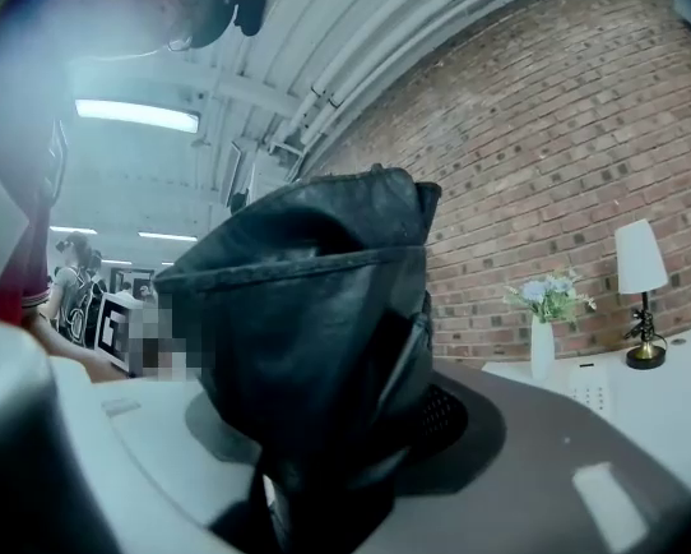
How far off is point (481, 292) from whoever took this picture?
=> ~0.702m
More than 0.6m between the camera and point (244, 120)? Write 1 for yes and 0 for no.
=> 1
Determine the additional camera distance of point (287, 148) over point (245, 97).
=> ~0.470m
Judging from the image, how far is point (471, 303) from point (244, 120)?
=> ~2.428m
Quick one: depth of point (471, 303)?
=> ~0.735m
